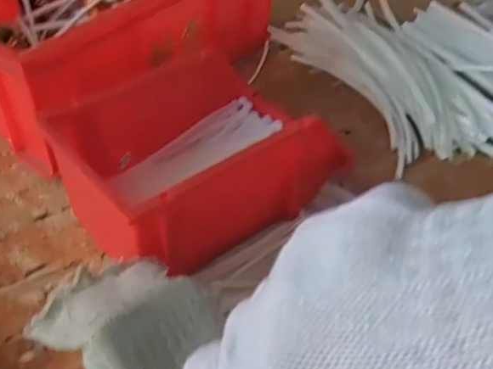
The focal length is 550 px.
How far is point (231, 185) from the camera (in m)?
0.453
